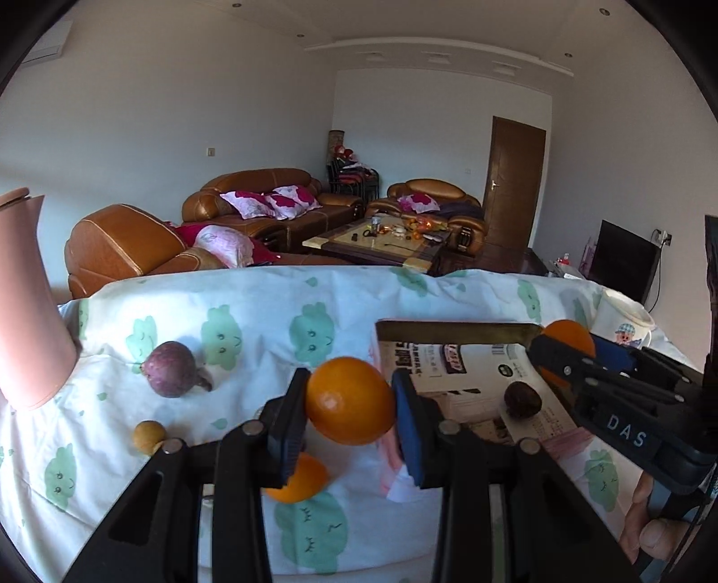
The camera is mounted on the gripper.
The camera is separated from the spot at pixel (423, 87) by 3173 mm.
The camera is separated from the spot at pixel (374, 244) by 1702 mm.
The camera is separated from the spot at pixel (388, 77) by 3246 mm.
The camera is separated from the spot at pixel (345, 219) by 3146 mm.
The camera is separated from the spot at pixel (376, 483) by 155 mm.
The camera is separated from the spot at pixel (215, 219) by 2011 mm.
